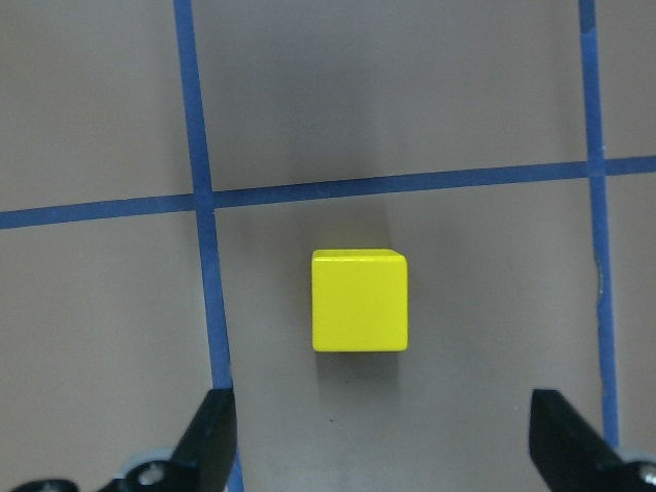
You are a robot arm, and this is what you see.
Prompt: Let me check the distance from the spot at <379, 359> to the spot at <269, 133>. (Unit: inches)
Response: ~6.0 in

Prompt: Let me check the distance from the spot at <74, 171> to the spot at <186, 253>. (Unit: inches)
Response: ~3.2 in

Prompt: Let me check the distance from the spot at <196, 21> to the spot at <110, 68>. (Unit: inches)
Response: ~2.2 in

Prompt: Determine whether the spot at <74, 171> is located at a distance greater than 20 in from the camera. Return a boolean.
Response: false

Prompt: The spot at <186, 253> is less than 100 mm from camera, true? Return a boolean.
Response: false

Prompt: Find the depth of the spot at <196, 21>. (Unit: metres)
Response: I'd say 0.281 m.

